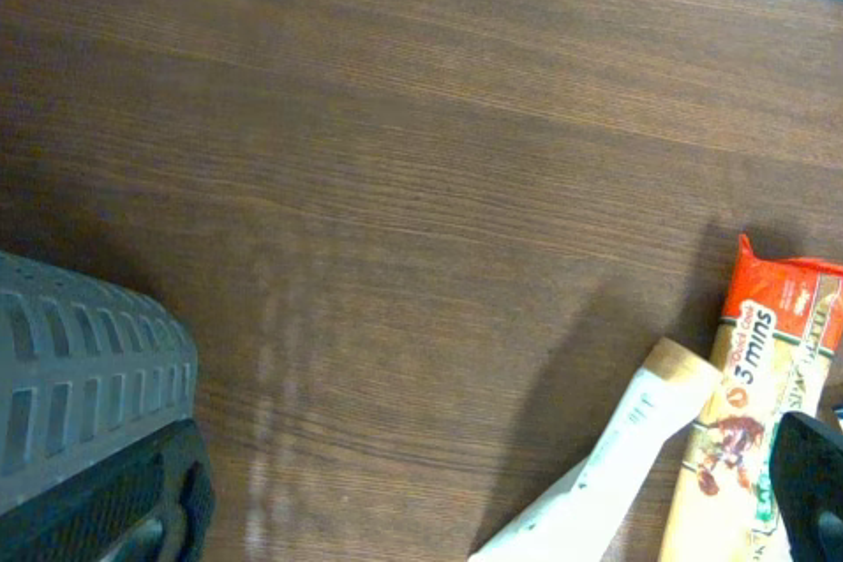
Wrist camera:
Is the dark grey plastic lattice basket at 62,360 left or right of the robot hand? left
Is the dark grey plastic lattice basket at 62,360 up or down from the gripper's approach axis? down
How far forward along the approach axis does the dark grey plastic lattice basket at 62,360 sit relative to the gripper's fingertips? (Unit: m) 0.10
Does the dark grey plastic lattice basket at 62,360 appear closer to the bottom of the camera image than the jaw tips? no
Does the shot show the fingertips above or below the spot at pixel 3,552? above
